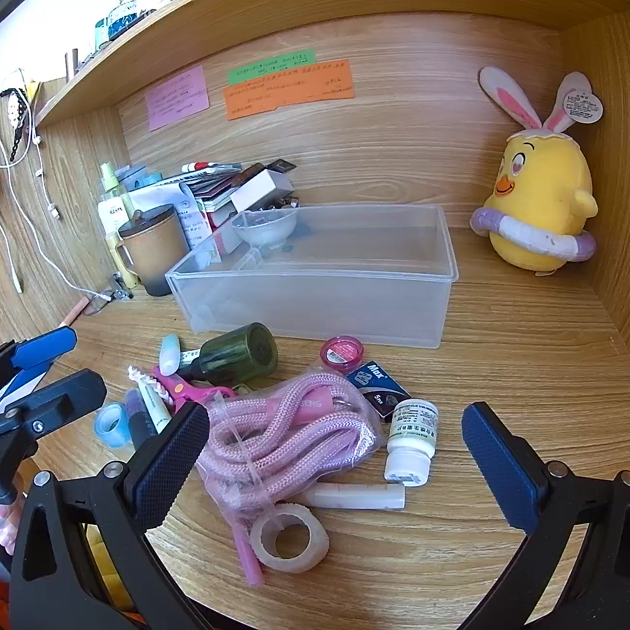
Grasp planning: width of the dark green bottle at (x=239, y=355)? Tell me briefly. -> 4.0 cm
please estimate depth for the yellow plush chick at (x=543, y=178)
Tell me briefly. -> Roughly 22.7 cm.
